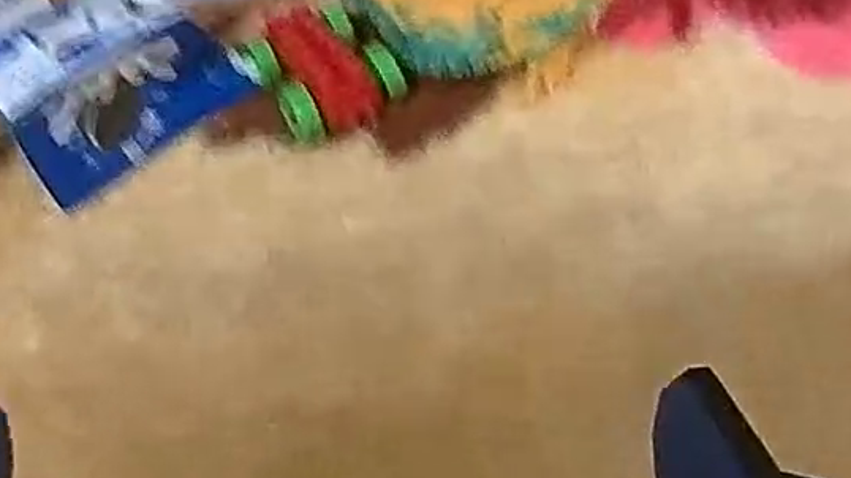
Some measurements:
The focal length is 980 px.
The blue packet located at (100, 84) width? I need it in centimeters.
~6.9 centimeters
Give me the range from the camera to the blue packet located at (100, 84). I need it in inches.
~12.3 inches
